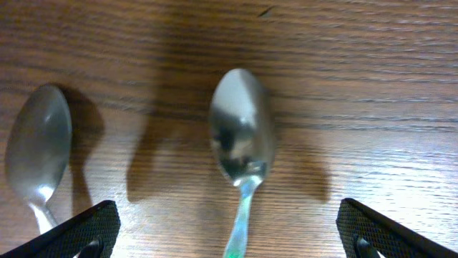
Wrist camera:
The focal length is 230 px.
Compute the real length of the spoon at (40, 137). No need to be exact. Say it as you would aloud. Answer: Five centimetres.
Tell me how far into the scene the spoon at (40, 137) sits, measured from the camera. No need to be exact. Say it as you would aloud. Answer: Eight centimetres.
